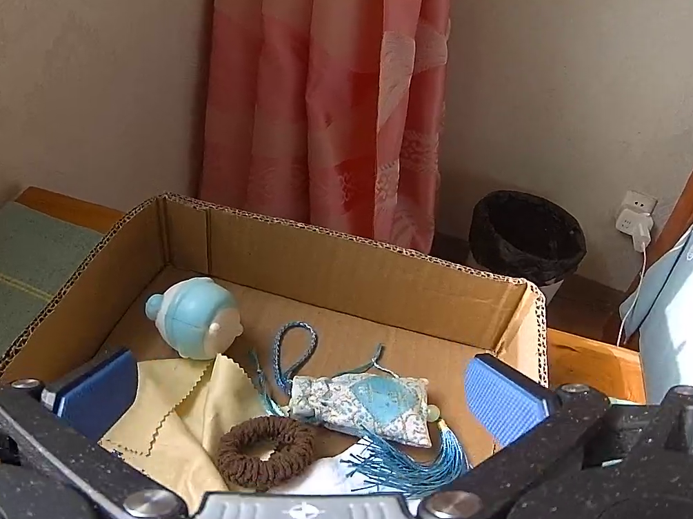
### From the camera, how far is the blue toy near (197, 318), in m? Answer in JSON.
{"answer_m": 0.270}

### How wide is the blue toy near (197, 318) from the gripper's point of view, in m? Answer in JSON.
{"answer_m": 0.048}

